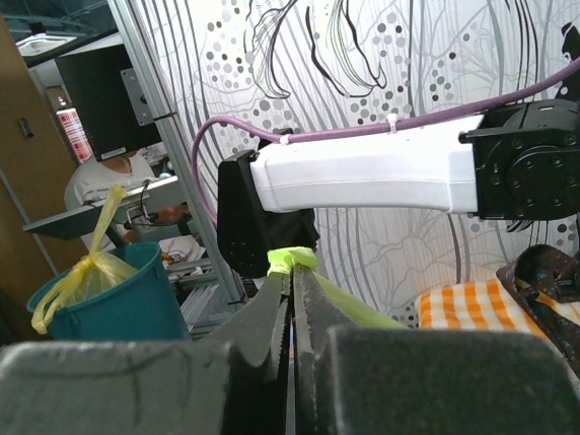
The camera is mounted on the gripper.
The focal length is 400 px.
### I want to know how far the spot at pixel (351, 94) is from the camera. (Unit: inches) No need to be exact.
26in

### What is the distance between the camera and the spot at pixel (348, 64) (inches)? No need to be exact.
25in

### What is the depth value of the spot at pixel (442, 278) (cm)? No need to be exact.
77cm

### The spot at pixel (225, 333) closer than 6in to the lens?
Yes

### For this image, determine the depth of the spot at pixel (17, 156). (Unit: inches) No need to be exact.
118in

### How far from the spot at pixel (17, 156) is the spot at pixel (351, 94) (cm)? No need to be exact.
323cm

